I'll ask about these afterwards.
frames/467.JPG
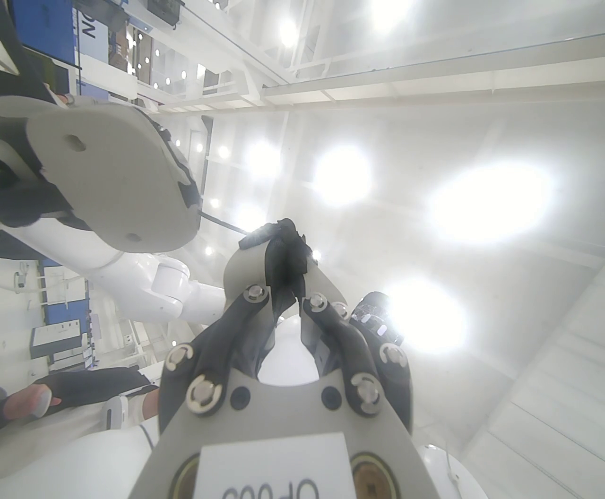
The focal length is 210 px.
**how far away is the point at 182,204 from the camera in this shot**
9 cm

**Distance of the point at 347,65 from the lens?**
433 cm

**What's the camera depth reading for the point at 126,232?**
9 cm

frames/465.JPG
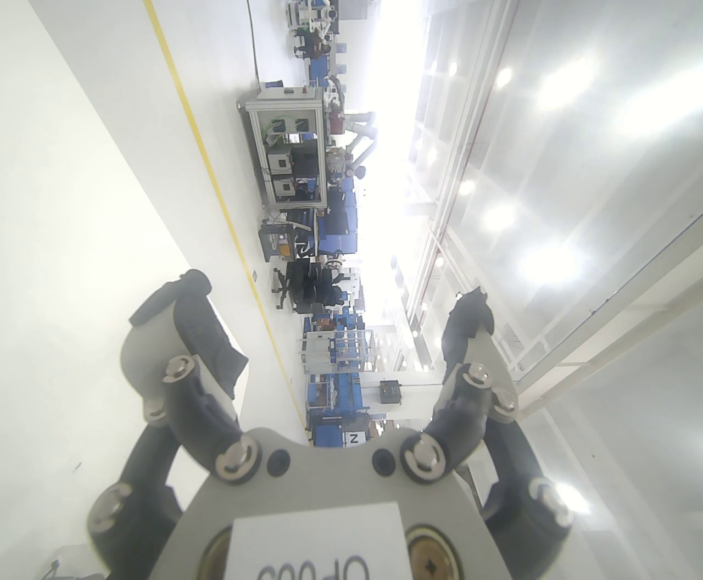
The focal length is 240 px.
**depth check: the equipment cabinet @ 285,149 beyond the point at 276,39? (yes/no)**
no

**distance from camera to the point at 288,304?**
452 cm

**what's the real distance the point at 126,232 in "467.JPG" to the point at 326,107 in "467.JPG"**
601 cm

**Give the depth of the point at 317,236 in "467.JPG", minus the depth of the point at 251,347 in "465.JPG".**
275 cm

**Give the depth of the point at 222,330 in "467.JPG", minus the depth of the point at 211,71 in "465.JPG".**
-200 cm

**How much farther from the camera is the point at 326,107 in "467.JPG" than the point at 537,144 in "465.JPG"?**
120 cm

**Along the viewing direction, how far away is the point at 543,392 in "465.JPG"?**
452 cm

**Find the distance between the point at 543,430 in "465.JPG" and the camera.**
449 cm

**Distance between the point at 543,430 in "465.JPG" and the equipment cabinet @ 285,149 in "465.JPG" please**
638 cm

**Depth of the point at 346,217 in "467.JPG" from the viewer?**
513 cm

